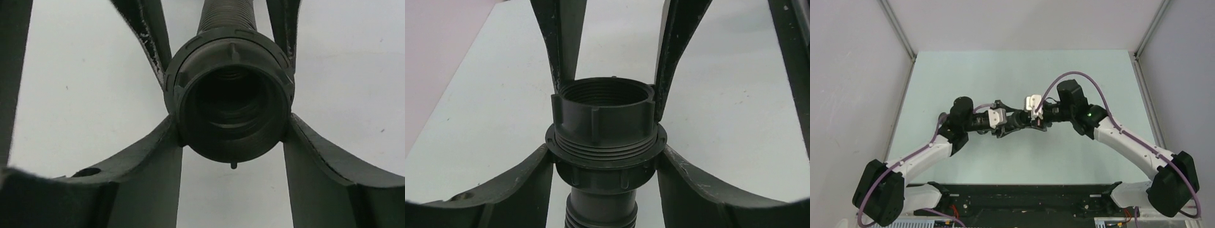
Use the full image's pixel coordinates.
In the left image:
To be in line with the tube at <228, 3>, the fingertips should slide 5 millimeters to the left.
Relative to the camera, the tube at <228, 3> sits at a depth of 189 millimeters.
